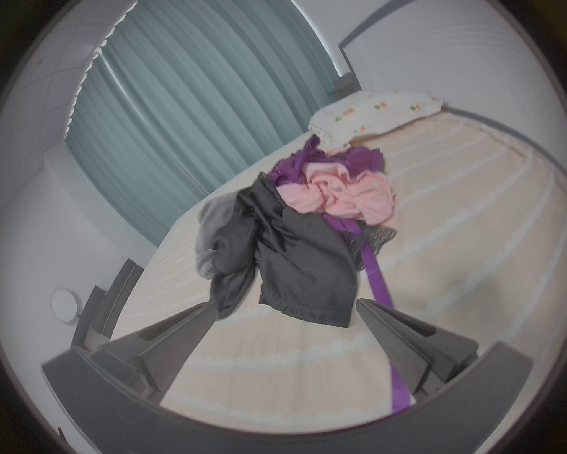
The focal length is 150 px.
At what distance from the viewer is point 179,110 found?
3.325 feet

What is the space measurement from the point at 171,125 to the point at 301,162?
162.8 cm

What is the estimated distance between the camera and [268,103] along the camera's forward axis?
3.467 ft

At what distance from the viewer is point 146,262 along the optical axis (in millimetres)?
1978

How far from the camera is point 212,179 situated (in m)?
1.50

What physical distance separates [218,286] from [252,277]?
0.262ft

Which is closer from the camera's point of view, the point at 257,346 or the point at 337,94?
the point at 257,346

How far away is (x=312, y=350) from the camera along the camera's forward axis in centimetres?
14.7

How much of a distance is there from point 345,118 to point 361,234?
43.9cm

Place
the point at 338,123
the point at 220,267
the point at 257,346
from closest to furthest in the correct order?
the point at 257,346, the point at 220,267, the point at 338,123

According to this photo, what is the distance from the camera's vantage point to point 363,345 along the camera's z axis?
124 millimetres

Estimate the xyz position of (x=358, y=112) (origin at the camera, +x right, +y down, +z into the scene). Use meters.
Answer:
(0.247, -0.377, 0.399)

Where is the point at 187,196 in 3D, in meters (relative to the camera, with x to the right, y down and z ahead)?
(-1.141, -0.365, 1.625)

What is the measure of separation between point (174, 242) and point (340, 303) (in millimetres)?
1007

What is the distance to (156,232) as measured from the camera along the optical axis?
2.01 meters

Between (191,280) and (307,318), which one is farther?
(191,280)

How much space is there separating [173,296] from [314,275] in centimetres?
46.6

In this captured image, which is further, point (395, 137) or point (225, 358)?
point (395, 137)

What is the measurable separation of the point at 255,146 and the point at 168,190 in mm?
1194

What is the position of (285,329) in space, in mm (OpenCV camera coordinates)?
(4, 137, 183)

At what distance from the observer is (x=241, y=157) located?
4.482ft

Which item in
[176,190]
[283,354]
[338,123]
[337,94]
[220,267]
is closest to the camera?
[283,354]

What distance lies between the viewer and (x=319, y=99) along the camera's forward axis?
3.514ft
